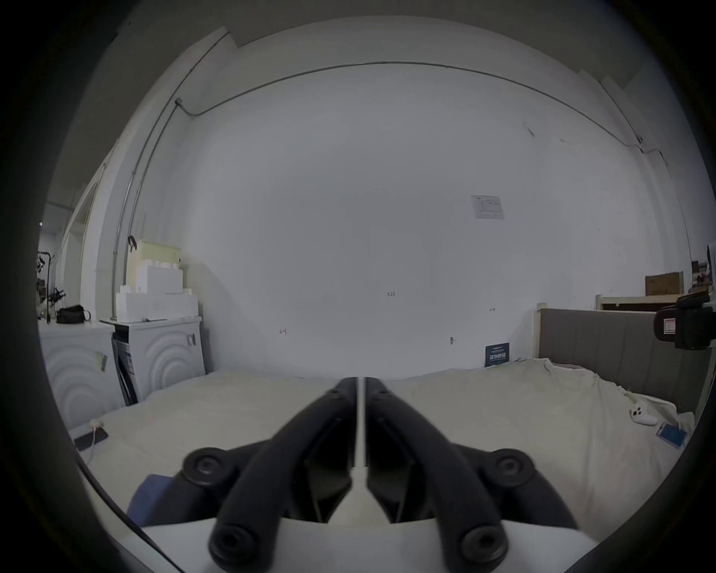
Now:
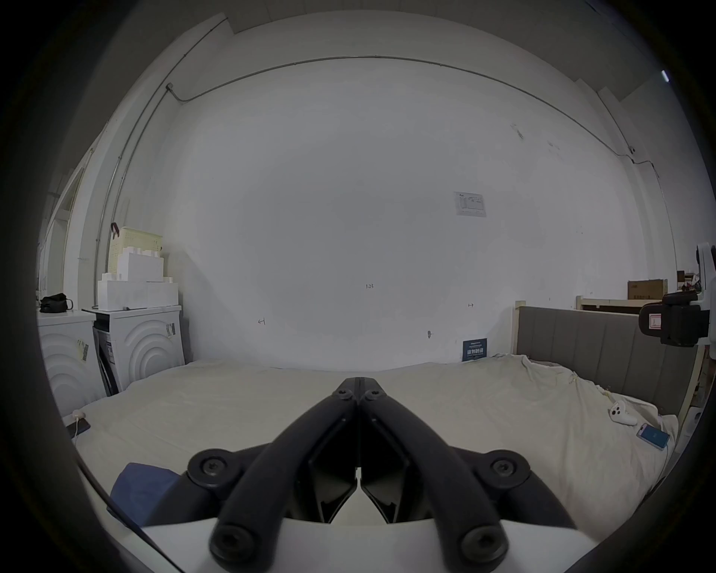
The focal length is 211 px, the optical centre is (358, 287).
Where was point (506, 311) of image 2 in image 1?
[528, 314]
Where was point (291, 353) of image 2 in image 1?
[313, 362]
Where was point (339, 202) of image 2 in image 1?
[357, 210]
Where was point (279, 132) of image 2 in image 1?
[293, 142]
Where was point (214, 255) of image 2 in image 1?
[233, 266]
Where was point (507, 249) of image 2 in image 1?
[526, 251]
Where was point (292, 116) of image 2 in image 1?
[304, 126]
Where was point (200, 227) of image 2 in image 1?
[218, 239]
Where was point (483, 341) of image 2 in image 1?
[506, 346]
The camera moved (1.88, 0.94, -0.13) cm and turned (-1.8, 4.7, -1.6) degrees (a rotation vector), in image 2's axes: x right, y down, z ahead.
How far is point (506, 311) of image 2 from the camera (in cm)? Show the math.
Match in image 1: (528, 314)
Lens distortion: too large to triangulate
Depth by eye ≈ 114.0 cm
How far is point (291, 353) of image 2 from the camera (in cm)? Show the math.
Match in image 1: (313, 362)
Lens distortion: small
Corrected for the turn = (313, 362) rotated by (1.8, -4.7, 1.6) degrees = (293, 355)
Shift in x = 293 - 291 = 2 px, too small to triangulate
Depth by eye ≈ 114.9 cm
